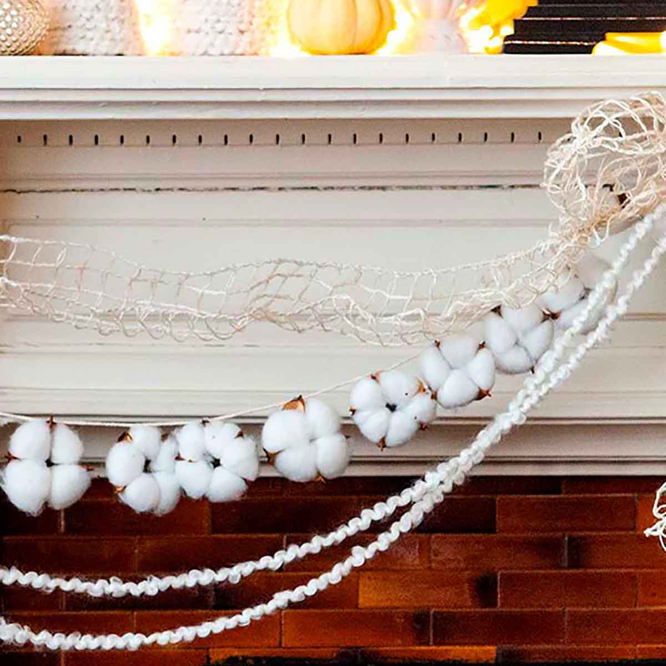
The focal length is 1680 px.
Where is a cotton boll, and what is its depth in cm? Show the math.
Position in the image: (589, 281)
Edge pixels: (580, 332), (600, 257)
Size in pixels = √((600 - 580)² + (332 - 257)²) = 78 px
Actual size ≈ 6.7 cm
Distance from the camera = focal length · actual size / size in pixels = 1680 · 6.7 / 78 = 144.3 cm
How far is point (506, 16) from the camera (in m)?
1.552
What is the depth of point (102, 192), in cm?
156.8
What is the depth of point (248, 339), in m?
1.590
